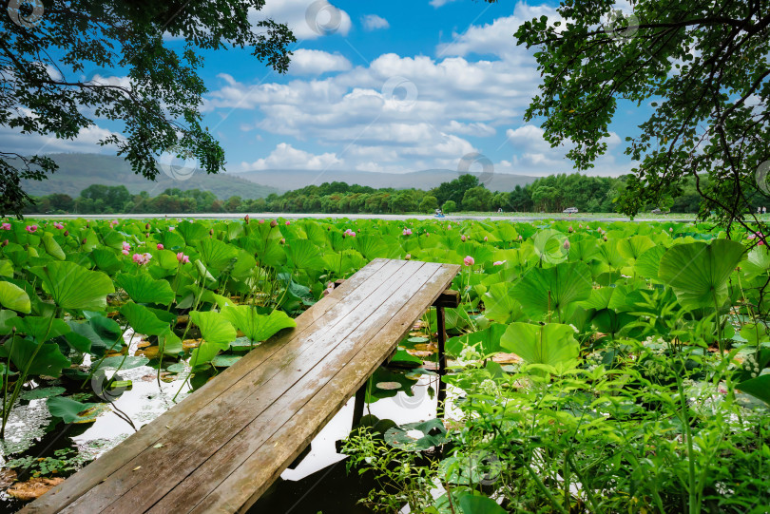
The lily pad on water near (416, 435) length? Measure in feet. Round it. Number only. -> 1
